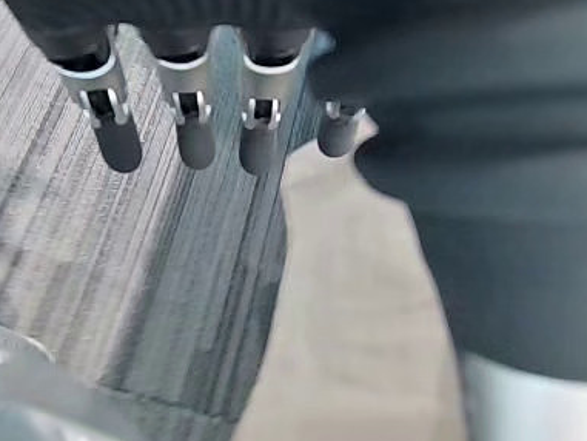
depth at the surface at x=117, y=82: 129 mm.
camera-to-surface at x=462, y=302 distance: 73 mm.
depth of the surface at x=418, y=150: 64 mm.
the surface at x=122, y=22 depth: 81 mm.
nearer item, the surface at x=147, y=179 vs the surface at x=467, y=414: The surface at x=467, y=414.
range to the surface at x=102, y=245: 541 mm.
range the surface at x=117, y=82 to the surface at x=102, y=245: 456 mm.
